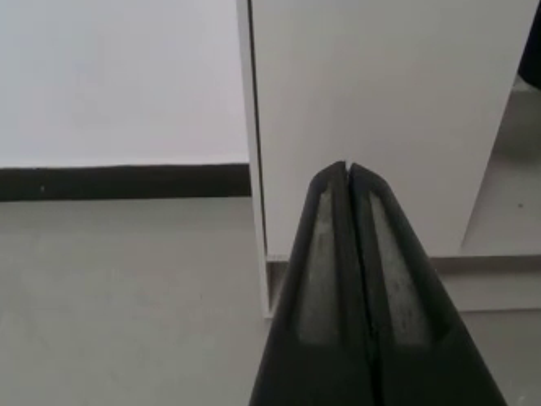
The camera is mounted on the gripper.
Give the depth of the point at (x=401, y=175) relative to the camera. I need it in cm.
58.2 cm from the camera.
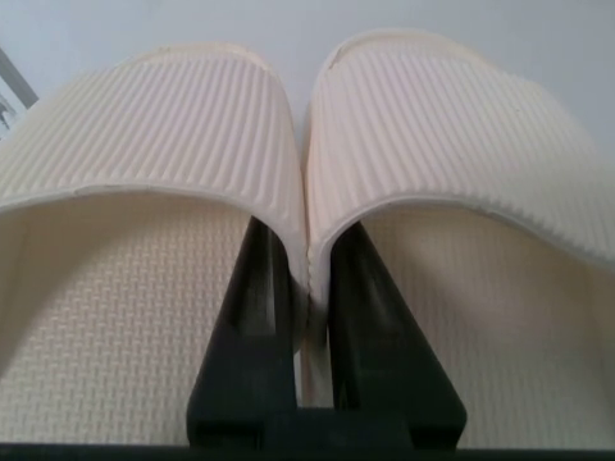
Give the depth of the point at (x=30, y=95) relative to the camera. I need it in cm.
67.7 cm from the camera.
